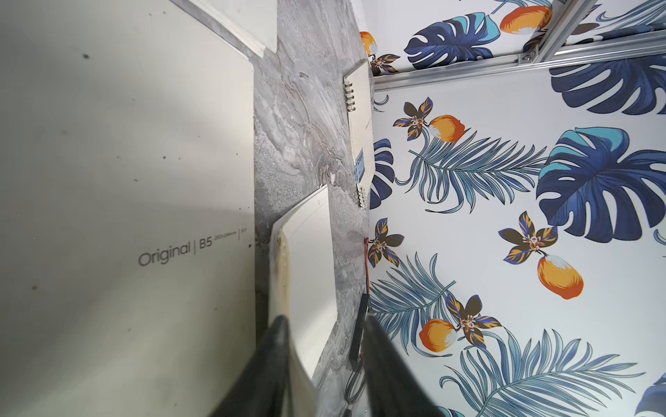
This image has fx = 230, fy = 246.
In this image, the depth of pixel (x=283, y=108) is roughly 23.1 cm.
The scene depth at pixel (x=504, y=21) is 49.5 cm.
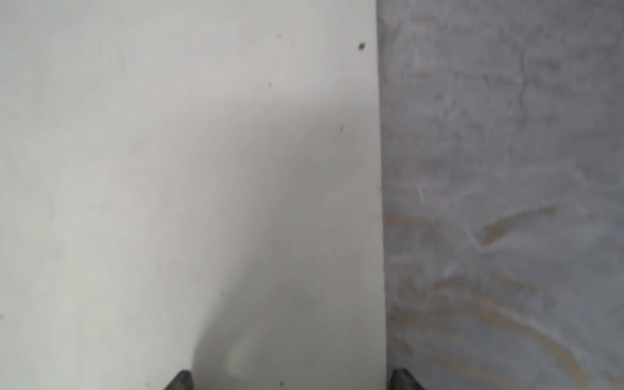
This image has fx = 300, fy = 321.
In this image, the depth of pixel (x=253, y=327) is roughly 9.5 cm.
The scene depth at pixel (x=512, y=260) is 9.4 cm.
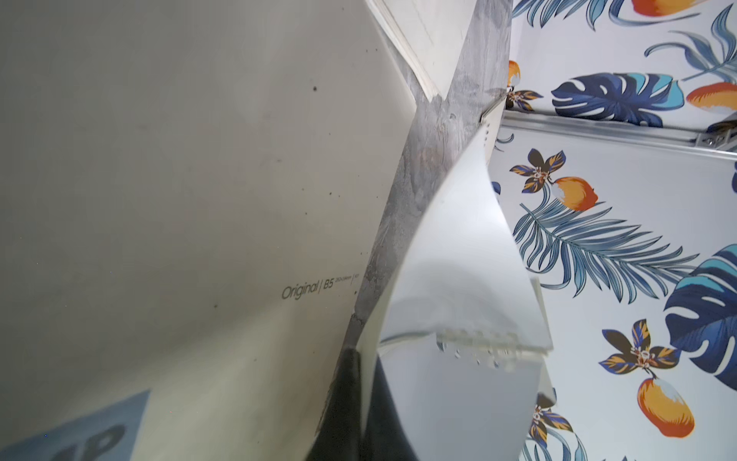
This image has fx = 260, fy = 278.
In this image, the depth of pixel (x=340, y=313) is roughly 18.2 cm.
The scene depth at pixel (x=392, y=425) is 6.1 cm.
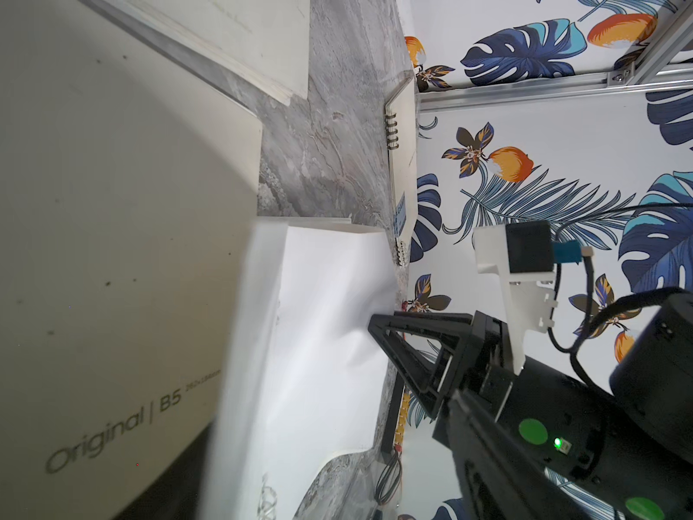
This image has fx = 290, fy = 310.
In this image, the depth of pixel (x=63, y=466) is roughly 9.4 cm.
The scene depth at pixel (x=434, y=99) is 67.1 cm.
